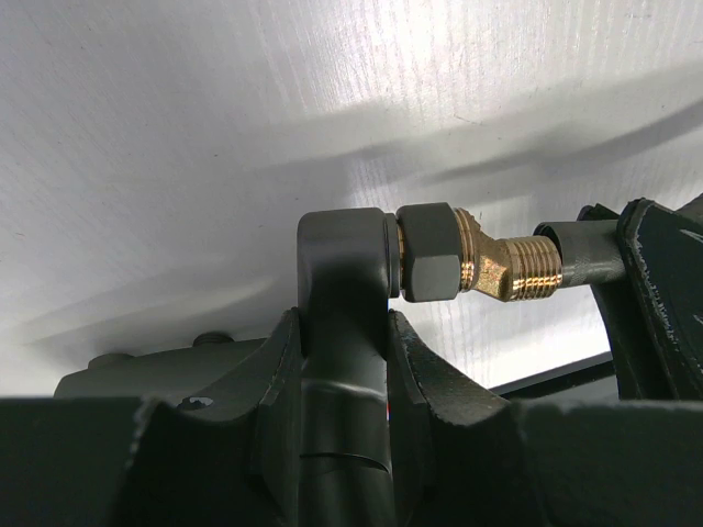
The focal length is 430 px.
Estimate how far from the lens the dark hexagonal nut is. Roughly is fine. 0.12 m
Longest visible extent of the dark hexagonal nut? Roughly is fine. 0.03 m
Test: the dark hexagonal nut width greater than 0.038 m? No
